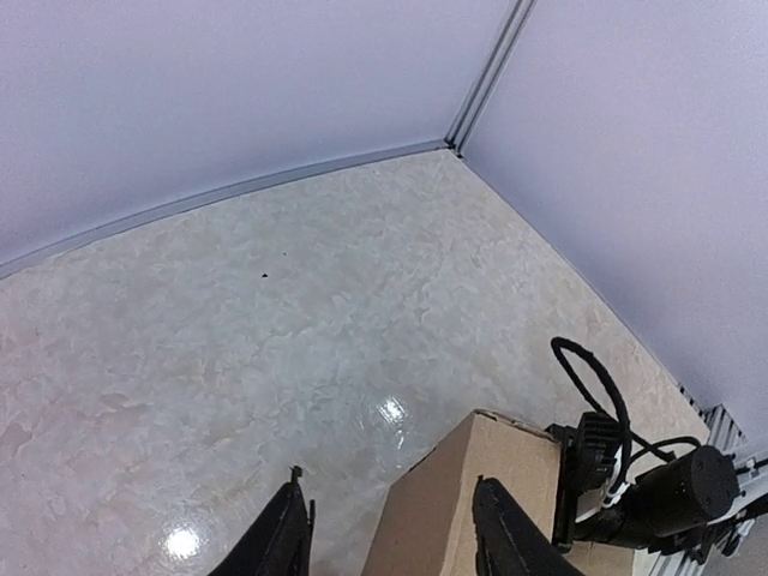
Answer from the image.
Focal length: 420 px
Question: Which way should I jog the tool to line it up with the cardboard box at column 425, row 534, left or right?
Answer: right

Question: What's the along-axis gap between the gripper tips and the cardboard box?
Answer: 6.8 centimeters

